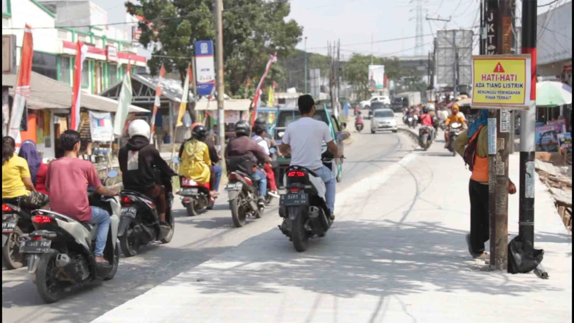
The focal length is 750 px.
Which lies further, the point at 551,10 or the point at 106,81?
the point at 106,81

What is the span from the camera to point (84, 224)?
731 cm

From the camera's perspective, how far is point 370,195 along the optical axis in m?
15.5

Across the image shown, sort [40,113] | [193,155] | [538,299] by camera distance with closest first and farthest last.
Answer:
[538,299] < [193,155] < [40,113]

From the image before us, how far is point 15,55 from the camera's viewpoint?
64.4 ft

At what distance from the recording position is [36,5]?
3441cm

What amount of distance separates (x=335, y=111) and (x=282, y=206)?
50370 millimetres

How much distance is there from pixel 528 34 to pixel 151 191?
496cm

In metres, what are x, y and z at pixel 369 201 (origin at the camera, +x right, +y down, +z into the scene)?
(1.60, 0.77, 14.52)

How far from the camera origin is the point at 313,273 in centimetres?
754

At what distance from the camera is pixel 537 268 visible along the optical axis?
7.57 meters

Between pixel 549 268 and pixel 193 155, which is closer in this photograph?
pixel 549 268

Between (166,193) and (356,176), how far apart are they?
38.6 ft

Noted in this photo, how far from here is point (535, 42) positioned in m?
7.28

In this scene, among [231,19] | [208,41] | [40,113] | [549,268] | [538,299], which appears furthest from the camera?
[231,19]

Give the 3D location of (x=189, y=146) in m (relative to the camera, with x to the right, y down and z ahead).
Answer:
(-1.65, -0.26, 12.70)

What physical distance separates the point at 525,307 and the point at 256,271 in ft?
9.06

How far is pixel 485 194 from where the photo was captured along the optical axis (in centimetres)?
806

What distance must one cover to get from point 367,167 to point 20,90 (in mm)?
13282

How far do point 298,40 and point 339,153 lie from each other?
37.5 meters

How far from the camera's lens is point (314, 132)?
9000 millimetres

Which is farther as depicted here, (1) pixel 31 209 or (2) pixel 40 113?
(2) pixel 40 113

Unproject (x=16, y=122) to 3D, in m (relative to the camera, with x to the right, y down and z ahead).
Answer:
(-4.77, -0.68, 13.27)
